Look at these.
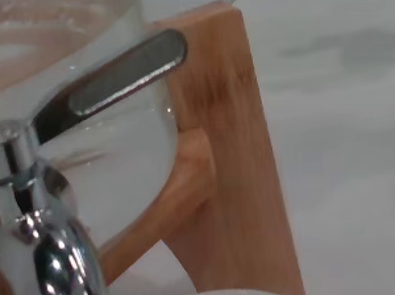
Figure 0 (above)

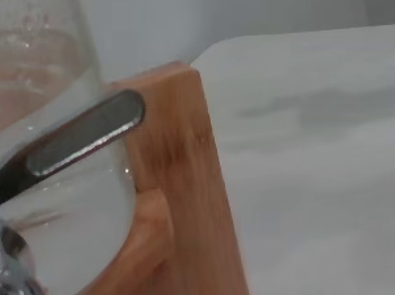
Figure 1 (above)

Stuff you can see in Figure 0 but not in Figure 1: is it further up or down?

down

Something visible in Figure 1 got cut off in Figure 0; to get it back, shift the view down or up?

up

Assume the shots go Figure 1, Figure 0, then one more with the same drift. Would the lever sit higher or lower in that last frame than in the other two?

higher

